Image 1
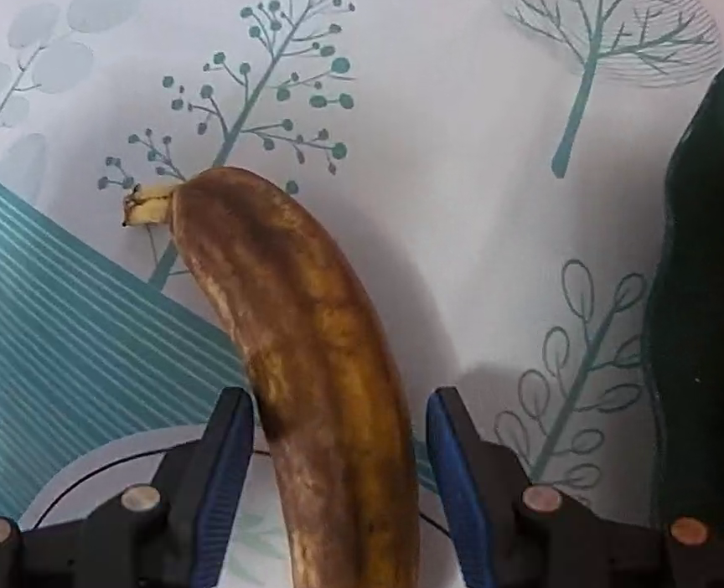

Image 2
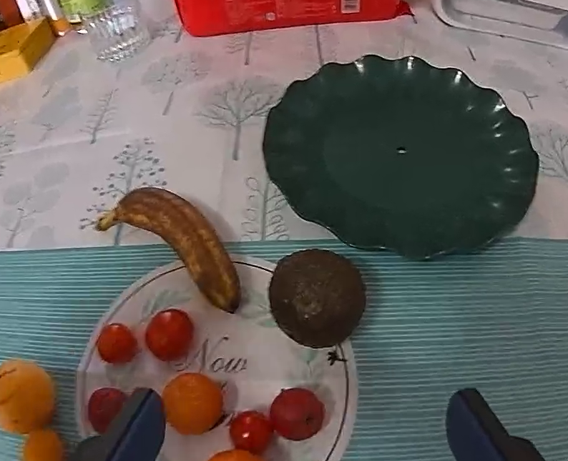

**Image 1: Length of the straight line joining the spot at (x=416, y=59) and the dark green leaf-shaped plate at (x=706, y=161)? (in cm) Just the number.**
9.9

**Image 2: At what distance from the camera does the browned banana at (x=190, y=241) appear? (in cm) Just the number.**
31.3

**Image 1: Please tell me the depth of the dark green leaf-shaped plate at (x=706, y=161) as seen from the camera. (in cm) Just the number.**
11.7

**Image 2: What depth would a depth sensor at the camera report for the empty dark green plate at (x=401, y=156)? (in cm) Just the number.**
37.2

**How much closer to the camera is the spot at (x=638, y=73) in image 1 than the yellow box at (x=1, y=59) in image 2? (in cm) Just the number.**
38.6

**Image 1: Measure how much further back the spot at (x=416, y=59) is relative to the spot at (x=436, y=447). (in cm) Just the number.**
4.6

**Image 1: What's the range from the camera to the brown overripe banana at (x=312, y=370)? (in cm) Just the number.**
11.0

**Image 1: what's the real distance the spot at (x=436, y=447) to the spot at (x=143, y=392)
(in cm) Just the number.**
9.3

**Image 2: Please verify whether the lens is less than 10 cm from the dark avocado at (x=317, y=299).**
No

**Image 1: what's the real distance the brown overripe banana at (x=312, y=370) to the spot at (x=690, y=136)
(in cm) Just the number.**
11.9

